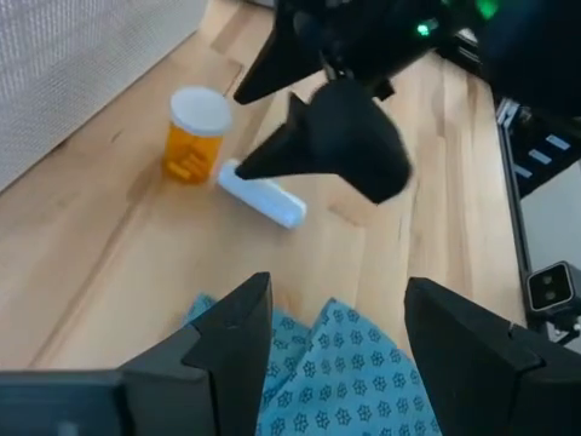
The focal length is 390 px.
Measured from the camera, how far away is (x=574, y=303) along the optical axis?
0.356m

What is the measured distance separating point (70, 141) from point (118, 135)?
0.035m

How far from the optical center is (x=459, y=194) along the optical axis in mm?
461

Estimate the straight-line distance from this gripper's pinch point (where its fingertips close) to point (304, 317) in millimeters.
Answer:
201

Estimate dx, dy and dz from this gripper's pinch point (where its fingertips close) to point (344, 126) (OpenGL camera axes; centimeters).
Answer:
(0.9, 5.9, -5.8)

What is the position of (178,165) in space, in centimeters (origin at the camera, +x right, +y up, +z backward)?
(-8.8, 4.1, -31.2)

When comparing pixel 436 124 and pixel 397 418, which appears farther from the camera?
pixel 436 124

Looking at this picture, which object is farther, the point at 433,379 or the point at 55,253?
the point at 55,253

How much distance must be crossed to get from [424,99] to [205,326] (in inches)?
21.68

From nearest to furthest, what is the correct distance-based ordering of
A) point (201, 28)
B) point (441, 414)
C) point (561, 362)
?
point (561, 362), point (441, 414), point (201, 28)

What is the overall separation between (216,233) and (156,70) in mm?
183

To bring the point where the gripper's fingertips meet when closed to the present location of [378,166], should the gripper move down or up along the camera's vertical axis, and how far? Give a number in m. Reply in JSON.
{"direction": "up", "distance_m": 0.044}

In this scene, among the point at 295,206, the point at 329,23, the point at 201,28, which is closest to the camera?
the point at 329,23

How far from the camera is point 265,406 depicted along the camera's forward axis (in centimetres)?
21.8

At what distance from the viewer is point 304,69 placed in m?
0.288

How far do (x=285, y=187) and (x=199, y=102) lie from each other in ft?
0.368

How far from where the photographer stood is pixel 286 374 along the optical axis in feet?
0.774

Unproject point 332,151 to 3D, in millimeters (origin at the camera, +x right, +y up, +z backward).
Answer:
(18, 29, -172)

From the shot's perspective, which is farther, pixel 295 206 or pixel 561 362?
pixel 295 206

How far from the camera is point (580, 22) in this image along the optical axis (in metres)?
0.124

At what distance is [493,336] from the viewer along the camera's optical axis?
0.223 feet

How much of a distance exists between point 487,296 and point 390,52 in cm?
28.7

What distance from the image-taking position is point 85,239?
27.2cm

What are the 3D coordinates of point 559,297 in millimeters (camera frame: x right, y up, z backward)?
(260, -76, -365)

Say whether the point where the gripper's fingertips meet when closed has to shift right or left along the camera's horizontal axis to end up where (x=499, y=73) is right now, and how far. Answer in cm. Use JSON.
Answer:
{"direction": "right", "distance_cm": 6.2}

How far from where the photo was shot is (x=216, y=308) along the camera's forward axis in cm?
8.4

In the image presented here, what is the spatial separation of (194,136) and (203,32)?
0.224m
